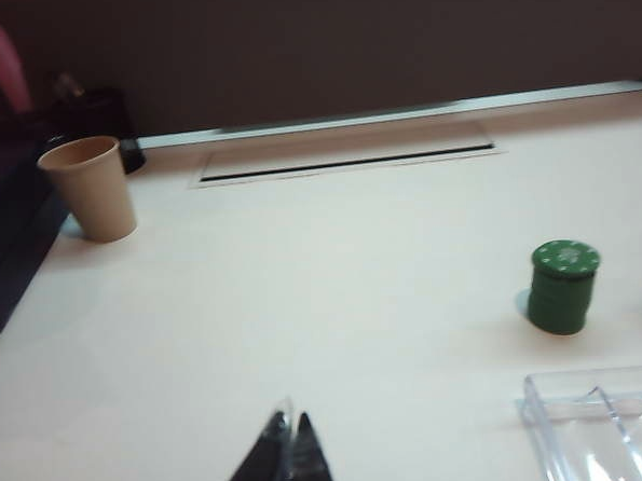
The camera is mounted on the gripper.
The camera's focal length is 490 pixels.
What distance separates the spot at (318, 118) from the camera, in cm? Somewhere near 70.6 centimetres.
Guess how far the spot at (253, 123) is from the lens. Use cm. Approximately 70.7 centimetres.
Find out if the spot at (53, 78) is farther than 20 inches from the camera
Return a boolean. true
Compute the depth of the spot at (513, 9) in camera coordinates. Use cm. The camera is 62.2 centimetres from the spot at (513, 9).
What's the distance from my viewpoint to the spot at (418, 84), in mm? 677 millimetres, roughly.
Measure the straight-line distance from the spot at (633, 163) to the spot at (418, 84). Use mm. Roughly 289 millimetres.
